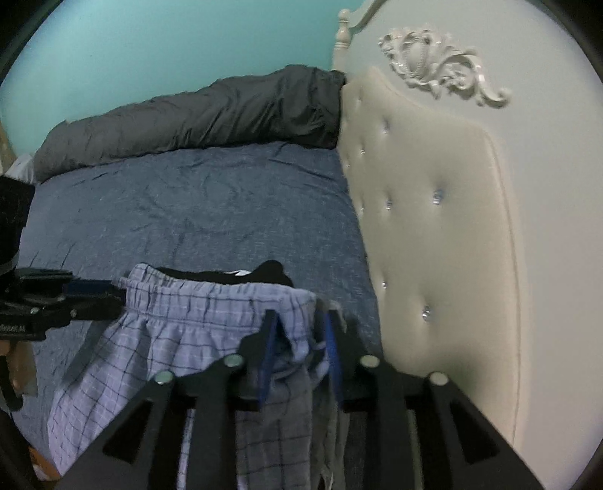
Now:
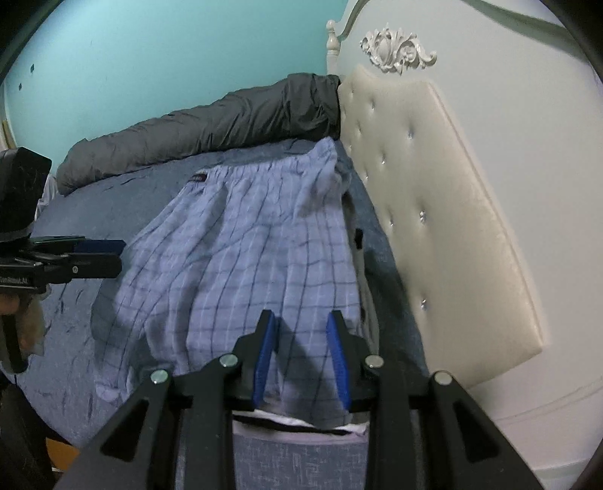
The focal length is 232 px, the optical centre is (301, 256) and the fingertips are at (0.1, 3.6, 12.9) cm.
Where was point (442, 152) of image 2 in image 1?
[481, 257]
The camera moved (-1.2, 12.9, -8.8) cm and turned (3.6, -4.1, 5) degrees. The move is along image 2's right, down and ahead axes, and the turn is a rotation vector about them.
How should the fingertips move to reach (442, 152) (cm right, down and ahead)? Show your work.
Same point in image 1: (481, 257)
Lens distortion: too large to triangulate
Depth ≈ 23.3 cm
Right of the camera ≈ 18.0 cm
Down from the camera ≈ -13.4 cm
Offset = (right, down, depth) − fingertips = (18.0, -13.4, 23.3) − (0.1, 3.6, 12.9) = (17.9, -17.0, 10.4) cm
Between the fingers? no
